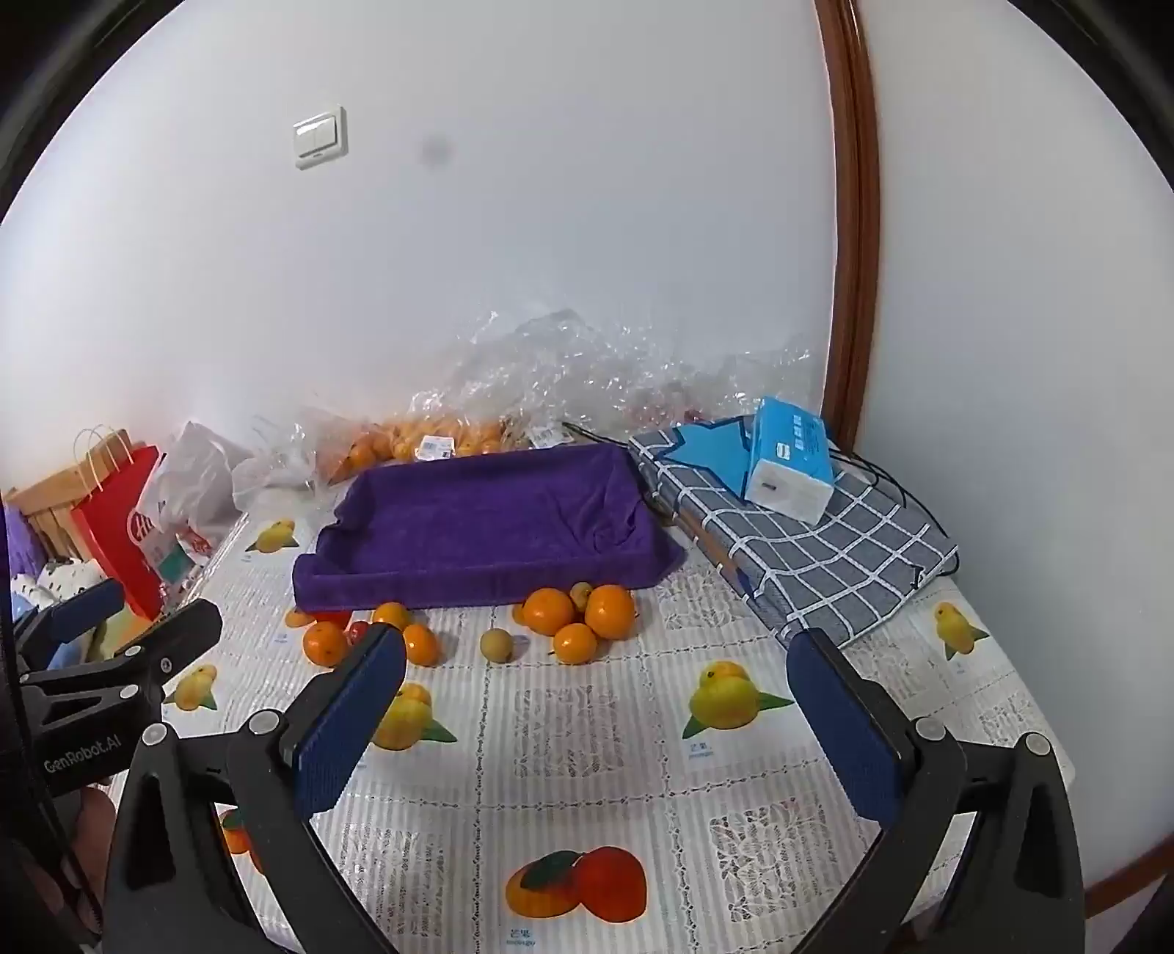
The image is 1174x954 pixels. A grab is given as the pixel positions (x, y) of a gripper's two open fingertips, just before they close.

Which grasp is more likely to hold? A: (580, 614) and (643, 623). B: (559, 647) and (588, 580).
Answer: A

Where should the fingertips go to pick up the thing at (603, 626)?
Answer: [[543, 653], [645, 616]]

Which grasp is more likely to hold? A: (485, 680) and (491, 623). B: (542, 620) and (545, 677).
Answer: A

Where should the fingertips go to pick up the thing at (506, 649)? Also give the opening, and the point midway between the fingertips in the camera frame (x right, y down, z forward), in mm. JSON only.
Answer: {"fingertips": [[470, 659], [527, 641]], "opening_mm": 49, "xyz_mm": [-77, 120, 342]}

